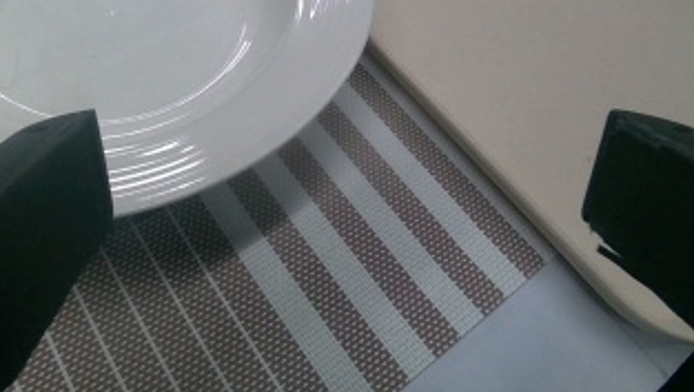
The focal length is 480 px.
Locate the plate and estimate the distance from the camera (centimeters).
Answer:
(114, 38), 19.2 centimeters

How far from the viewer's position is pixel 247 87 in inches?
6.54

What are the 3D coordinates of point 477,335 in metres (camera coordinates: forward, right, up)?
(0.166, 0.043, -0.047)

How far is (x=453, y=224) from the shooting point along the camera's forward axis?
0.601 feet

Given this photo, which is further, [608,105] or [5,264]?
[608,105]

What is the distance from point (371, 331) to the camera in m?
0.161

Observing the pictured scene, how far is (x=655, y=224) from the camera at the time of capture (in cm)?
7.8

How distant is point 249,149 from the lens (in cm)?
14.7

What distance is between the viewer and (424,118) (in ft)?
0.666

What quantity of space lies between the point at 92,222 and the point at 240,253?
0.090 m

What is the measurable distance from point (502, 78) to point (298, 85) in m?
0.101

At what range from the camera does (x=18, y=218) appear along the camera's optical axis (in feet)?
0.199

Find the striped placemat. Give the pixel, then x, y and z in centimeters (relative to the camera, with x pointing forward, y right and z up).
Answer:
(291, 271), at (16.6, -1.9, -2.6)

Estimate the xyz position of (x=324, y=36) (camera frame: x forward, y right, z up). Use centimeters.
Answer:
(17.4, -0.8, 5.9)

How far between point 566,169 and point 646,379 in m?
0.079

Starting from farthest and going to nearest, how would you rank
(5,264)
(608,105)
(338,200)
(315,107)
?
1. (608,105)
2. (338,200)
3. (315,107)
4. (5,264)

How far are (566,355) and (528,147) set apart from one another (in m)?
0.080

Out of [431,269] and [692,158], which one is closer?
[692,158]

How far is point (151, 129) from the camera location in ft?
0.575
